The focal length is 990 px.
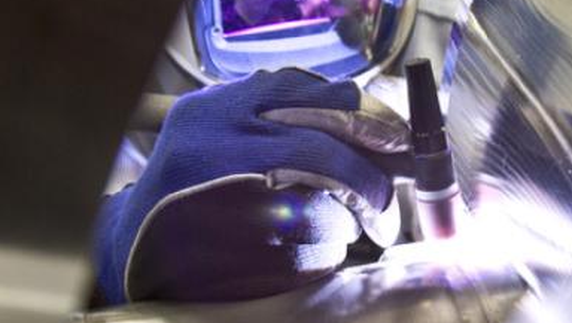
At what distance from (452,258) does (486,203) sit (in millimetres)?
57

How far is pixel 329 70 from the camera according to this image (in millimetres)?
816

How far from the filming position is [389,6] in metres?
0.84

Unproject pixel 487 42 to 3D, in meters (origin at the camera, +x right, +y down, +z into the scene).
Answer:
(0.11, -0.06, 0.51)

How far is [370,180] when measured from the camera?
0.51 meters

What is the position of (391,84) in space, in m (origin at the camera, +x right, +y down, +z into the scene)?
(0.09, -0.07, 0.83)

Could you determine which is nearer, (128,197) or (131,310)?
(131,310)

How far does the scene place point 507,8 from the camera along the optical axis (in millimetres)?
494

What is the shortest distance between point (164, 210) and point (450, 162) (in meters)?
0.18

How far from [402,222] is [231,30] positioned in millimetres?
260

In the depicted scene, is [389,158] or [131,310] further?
[389,158]

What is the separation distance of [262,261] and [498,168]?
0.13 meters

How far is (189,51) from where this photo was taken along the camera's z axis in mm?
822

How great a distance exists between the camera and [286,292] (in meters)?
0.47

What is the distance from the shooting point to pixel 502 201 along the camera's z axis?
510 mm

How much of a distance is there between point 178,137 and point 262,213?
0.26ft

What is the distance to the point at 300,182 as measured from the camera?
482 mm

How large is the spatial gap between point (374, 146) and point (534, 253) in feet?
0.39

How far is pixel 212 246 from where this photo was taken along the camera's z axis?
0.47m

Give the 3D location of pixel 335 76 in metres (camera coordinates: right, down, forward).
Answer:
(0.04, -0.07, 0.81)
